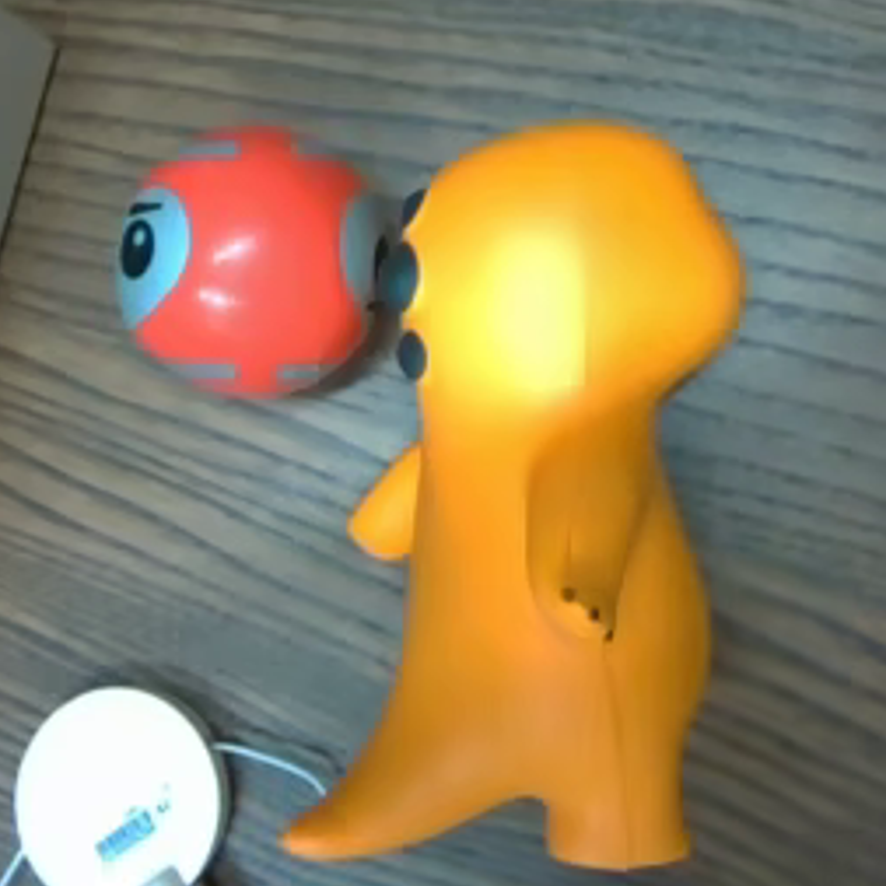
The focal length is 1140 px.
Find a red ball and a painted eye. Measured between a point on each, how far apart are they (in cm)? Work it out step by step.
Red ball: at (250, 229), depth ≈ 22.5 cm
Painted eye: at (159, 229), depth ≈ 22.8 cm
Offset across the image ≈ 1.9 cm
Depth offset = 22.8 − 22.5 = 0.3 cm
Distance = √(offset across the image² + depth offset²) = √(1.9² + 0.3²) = 1.9 cm
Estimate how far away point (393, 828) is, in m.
0.211
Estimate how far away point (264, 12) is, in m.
0.290
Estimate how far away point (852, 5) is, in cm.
26.5
